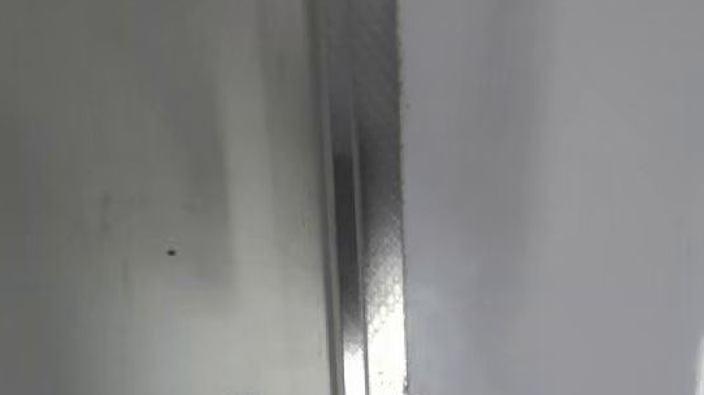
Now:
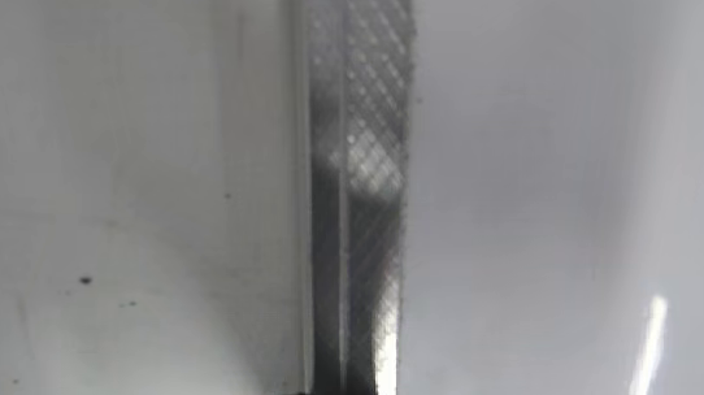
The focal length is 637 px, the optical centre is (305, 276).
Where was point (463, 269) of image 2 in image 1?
[455, 243]
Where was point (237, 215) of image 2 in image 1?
[284, 205]
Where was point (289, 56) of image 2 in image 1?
[320, 89]
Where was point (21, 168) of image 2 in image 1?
[134, 173]
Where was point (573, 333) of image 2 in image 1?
[547, 295]
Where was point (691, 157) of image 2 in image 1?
[626, 154]
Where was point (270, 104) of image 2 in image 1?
[308, 123]
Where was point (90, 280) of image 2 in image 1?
[175, 251]
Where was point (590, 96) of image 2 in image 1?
[541, 110]
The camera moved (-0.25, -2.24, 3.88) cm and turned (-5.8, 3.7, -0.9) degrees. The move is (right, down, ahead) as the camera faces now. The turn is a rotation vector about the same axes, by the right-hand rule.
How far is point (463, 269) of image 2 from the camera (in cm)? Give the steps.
In image 1: (455, 243)
Lens distortion: small
Corrected for the turn = (455, 243) rotated by (5.8, -3.7, 0.9) degrees = (414, 181)
Shift in y = 181 - 269 = -88 px
Pixels from centre = 181 - 276 = -95 px
Depth = (focal length * move down - pixels from centre * move ahead) / shift = (637 * (-2.24) - (-95) * 3.88) / (-88) = (-1426.88 - (-368.6)) / (-88) = -1058.28 / (-88) = 12.0 cm
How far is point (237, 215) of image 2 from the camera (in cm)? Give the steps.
In image 1: (284, 205)
Lens distortion: small
Corrected for the turn = (284, 205) rotated by (5.8, -3.7, 0.9) degrees = (244, 138)
Shift in y = 138 - 215 = -77 px
Pixels from centre = 138 - 276 = -138 px
Depth = (focal length * move down - pixels from centre * move ahead) / shift = (637 * (-2.24) - (-138) * 3.88) / (-77) = (-1426.88 - (-535.44)) / (-77) = -891.44 / (-77) = 11.6 cm
